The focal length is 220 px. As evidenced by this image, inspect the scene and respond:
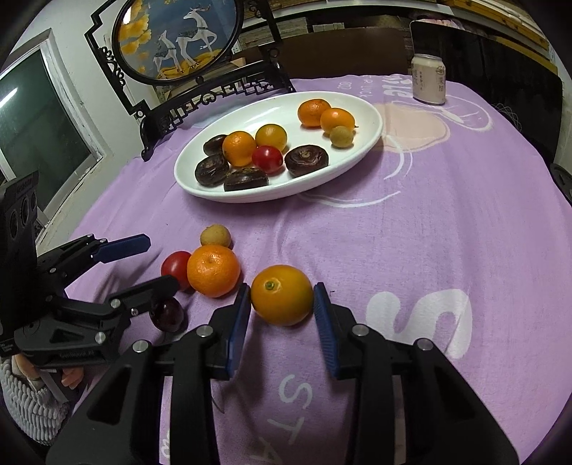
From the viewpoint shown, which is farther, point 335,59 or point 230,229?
point 335,59

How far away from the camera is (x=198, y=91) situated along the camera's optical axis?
1.329 feet

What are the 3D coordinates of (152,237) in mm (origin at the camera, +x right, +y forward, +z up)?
(-151, 222, -4)

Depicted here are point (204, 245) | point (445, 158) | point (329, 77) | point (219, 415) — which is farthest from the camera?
point (329, 77)

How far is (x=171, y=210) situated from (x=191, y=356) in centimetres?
22.2

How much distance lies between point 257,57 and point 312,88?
77.2cm

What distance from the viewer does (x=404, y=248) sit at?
0.446 ft

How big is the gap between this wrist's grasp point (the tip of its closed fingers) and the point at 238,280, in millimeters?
45

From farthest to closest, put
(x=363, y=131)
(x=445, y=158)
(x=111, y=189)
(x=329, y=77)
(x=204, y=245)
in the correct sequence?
(x=329, y=77) → (x=111, y=189) → (x=363, y=131) → (x=445, y=158) → (x=204, y=245)

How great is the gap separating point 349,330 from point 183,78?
0.547 metres

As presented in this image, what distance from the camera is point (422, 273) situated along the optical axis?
120 millimetres

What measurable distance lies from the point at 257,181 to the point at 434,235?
5.70 inches

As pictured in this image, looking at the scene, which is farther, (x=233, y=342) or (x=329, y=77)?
(x=329, y=77)

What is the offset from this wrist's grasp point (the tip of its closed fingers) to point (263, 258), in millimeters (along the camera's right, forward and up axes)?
(-16, 36, 18)

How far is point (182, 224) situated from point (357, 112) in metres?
0.251

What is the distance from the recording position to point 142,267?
19.6 centimetres

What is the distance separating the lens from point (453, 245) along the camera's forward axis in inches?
4.74

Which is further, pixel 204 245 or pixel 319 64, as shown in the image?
pixel 319 64

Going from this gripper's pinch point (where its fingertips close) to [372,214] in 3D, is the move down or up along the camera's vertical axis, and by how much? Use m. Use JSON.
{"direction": "up", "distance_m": 0.052}

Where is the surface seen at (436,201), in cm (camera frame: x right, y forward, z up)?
(12.6, 14.8, 2.6)

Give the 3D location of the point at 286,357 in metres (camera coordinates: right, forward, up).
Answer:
(0.002, 0.115, -0.073)

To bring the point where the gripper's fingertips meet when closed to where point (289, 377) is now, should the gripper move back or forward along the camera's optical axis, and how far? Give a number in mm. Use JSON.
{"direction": "back", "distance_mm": 23}

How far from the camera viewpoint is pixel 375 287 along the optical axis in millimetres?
126

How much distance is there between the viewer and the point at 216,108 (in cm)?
45.8

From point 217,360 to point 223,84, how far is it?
20.70 inches

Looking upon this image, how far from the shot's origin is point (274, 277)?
11.2 cm

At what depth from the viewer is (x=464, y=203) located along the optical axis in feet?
0.448
